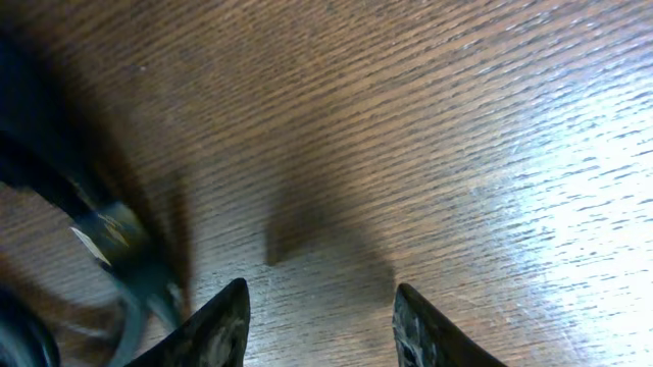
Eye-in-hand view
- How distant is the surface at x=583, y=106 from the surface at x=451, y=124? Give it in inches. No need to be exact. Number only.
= 1
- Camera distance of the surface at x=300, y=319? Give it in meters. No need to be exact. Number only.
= 0.11
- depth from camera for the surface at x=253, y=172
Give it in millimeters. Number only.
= 95
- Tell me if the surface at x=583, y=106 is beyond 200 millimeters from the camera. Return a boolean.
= False
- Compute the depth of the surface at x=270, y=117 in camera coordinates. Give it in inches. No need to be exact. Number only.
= 3
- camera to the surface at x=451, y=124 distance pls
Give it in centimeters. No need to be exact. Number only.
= 8
